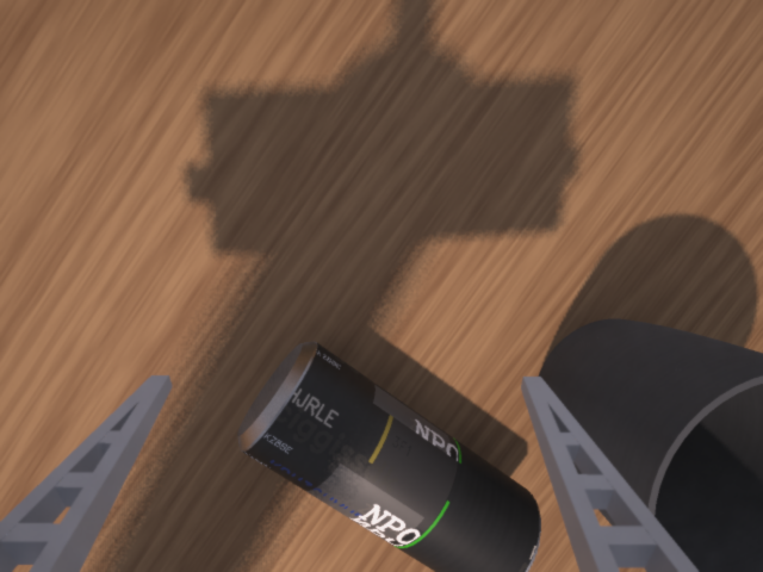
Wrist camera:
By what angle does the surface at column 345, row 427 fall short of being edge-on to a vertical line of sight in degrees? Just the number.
63

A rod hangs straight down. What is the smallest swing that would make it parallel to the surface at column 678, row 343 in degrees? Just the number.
2

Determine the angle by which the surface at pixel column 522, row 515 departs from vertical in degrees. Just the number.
38

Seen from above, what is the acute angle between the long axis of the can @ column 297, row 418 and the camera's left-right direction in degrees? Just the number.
38

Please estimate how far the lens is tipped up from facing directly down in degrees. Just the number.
11

